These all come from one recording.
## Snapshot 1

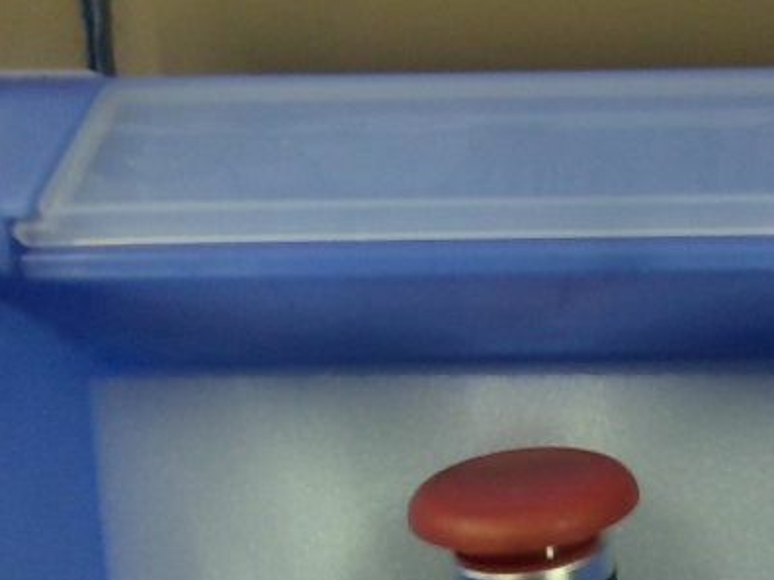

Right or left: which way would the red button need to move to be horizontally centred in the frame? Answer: left
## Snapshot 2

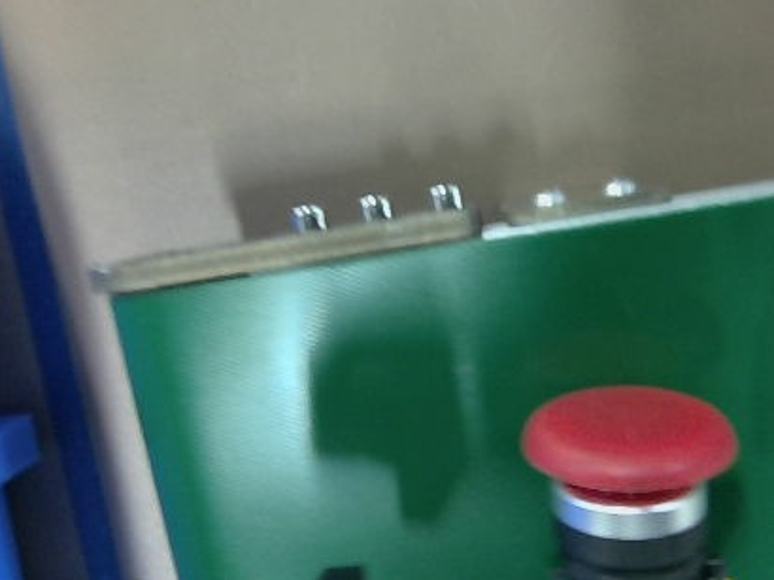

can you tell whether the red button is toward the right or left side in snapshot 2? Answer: right
